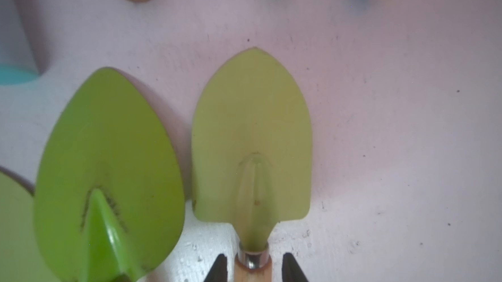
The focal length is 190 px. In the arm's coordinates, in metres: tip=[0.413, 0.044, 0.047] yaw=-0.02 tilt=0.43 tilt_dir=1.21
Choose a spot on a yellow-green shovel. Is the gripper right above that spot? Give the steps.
Yellow-green shovel: at (250, 128)
Going straight down, the gripper lands at: (251, 252)
Gap right in the image ≈ 0.000 m
Gap up in the image ≈ 0.065 m
Image right, in the arm's axes = (cos(yaw), sin(yaw)) = (cos(-0.02), sin(-0.02)) = (1.000, -0.020)
Image up, in the arm's axes = (-sin(yaw), cos(yaw)) = (0.020, 1.000)
Move = gap right * image right + gap up * image up = 0.000 * (1.000, -0.020) + 0.065 * (0.020, 1.000) = (0.001, 0.065) m
Target = tip + move = (0.413, 0.044) + (0.001, 0.065) = (0.414, 0.109) m
Length of the move = sqrt(0.001^2 + 0.065^2) = 0.065 m
Lined up (within 0.02 m)? 0.065 >= 0.02, so no
